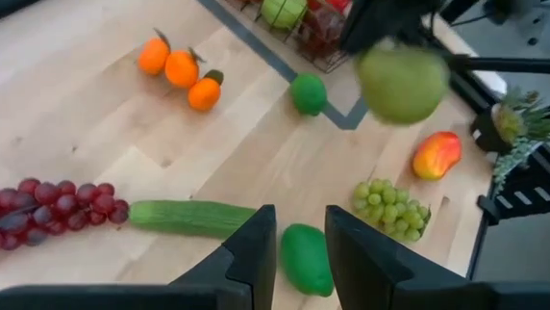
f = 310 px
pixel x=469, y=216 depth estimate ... 556 millimetres
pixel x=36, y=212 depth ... 273 millimetres
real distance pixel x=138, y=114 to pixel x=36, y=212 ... 158 millimetres
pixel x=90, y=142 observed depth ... 351 millimetres
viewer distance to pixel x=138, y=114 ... 385 millimetres
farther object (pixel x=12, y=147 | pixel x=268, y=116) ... Pixel x=268, y=116
